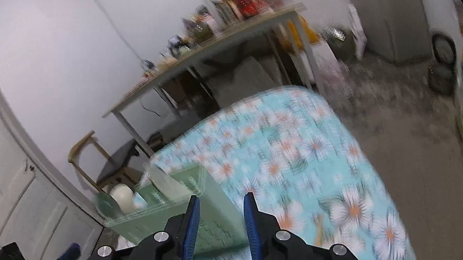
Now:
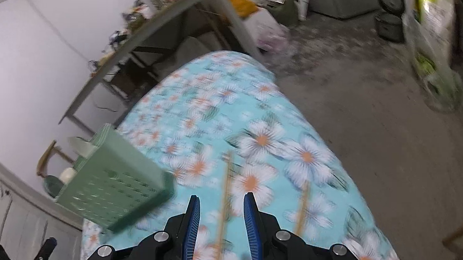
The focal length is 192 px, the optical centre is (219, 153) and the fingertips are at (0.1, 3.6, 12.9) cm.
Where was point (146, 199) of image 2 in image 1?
[222, 246]
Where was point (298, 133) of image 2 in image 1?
[385, 210]
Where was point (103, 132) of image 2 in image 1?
[200, 177]
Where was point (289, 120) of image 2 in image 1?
[378, 194]
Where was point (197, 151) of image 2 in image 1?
[284, 204]
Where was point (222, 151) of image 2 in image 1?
[313, 213]
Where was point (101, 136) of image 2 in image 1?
[199, 183]
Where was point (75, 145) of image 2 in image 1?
[155, 176]
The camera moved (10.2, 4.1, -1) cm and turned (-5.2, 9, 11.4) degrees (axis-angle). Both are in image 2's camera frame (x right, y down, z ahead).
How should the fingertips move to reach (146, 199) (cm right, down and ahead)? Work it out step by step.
In image 1: (222, 246)
Lens distortion: too large to triangulate
Depth by eye: about 28.1 cm
Right of the camera: about -11.6 cm
Down from the camera: about 7.2 cm
Offset = (right, down, depth) - fingertips = (-11.6, 7.2, 28.1) - (0.1, 3.6, 12.9) = (-11.7, 3.6, 15.2) cm
Would closing now pinch that exact spot? no
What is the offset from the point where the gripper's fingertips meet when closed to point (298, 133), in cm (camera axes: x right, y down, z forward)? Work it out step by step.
In image 1: (385, 210)
Lens distortion: too large to triangulate
Depth by eye: about 22.3 cm
Right of the camera: about 9.8 cm
Down from the camera: about -2.5 cm
Offset = (right, down, depth) - fingertips = (9.8, -2.5, 22.3) - (0.1, 3.6, 12.9) = (9.7, -6.1, 9.4) cm
Would closing now pinch that exact spot? no
